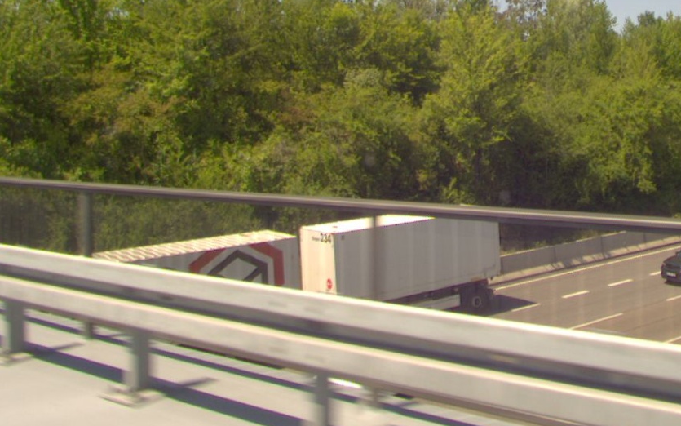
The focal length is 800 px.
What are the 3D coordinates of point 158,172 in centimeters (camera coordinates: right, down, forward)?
(-761, -174, 3609)

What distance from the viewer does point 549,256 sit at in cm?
3894

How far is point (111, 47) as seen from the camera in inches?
1543

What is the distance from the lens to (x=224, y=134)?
39.2m

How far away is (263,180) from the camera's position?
117ft

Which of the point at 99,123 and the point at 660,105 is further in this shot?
the point at 660,105

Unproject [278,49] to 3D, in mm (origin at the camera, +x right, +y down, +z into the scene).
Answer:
(-3111, -8004, 41293)

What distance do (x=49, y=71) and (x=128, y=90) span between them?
3330mm

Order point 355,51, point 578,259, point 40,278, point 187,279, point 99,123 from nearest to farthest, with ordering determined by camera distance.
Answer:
point 40,278 → point 187,279 → point 99,123 → point 578,259 → point 355,51

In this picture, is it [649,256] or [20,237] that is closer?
[20,237]

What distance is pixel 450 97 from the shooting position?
37786 mm

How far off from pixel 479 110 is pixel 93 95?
18.3m

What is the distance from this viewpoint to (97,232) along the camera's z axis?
18.5ft

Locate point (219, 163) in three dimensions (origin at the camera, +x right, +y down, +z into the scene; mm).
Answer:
(-5196, -2163, 36704)

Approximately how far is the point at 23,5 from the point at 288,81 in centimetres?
1255

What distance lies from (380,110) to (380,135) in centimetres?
225

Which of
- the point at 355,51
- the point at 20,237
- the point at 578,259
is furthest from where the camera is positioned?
the point at 355,51

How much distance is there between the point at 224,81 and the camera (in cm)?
4305

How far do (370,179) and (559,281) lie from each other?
9.88 meters

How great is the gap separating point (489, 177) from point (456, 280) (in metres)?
12.0

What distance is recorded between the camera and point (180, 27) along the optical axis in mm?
38424

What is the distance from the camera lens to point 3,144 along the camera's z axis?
3696cm

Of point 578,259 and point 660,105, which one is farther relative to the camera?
point 660,105
